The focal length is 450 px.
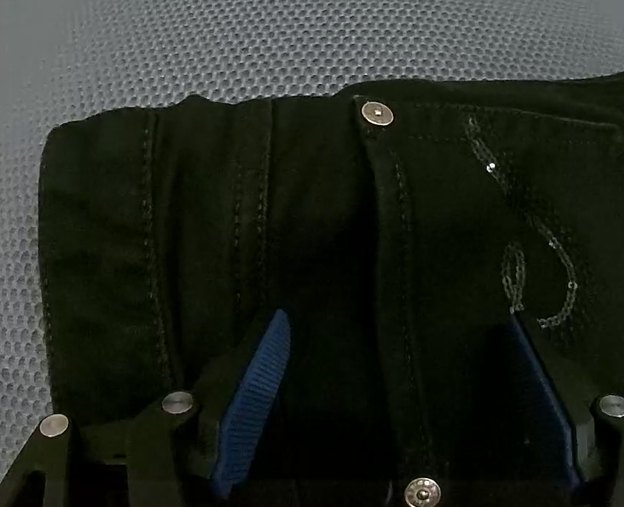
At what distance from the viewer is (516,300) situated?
0.145m

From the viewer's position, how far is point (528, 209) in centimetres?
15.5

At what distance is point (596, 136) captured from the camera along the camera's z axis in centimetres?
16.4

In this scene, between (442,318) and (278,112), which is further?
(278,112)

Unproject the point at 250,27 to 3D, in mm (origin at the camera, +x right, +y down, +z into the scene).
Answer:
(-37, -118, 216)

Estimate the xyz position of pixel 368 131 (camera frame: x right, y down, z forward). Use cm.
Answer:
(2.0, -4.5, 15.9)

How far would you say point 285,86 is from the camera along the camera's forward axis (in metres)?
0.201

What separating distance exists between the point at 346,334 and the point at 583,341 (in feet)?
0.278

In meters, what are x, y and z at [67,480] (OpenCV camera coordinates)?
(-0.045, 0.041, 0.064)

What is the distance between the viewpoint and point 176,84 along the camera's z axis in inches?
8.04

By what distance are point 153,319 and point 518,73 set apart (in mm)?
208

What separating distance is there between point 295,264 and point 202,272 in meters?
0.032

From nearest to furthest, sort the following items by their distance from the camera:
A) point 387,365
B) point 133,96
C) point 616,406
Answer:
point 616,406, point 387,365, point 133,96

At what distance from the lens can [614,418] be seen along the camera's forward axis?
68 millimetres

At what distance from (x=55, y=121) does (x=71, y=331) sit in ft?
0.400

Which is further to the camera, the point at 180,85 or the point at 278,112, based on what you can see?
the point at 180,85

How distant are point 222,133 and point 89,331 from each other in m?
0.086

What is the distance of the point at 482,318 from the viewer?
0.468ft

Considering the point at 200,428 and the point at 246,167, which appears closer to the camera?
the point at 200,428

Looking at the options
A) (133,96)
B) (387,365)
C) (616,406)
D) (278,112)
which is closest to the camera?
(616,406)

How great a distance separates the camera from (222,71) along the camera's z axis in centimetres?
20.6

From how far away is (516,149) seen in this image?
0.531 ft
